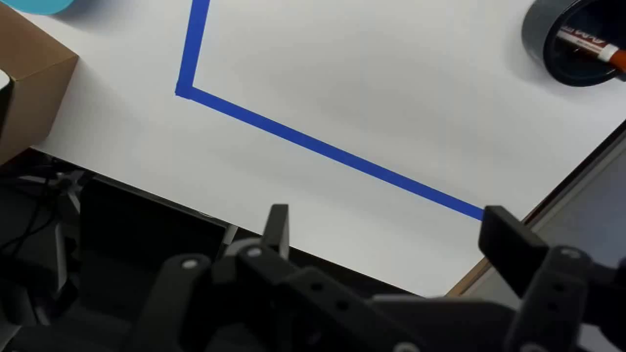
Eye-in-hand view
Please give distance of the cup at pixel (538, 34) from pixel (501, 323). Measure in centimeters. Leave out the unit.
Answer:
42.8
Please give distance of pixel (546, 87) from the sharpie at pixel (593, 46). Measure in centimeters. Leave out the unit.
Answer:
11.4
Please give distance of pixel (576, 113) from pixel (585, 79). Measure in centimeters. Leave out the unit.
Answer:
13.2
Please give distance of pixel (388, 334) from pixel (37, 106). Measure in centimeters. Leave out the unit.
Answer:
63.9
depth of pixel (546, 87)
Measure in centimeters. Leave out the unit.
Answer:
49.5
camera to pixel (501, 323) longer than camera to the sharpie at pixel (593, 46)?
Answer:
No.
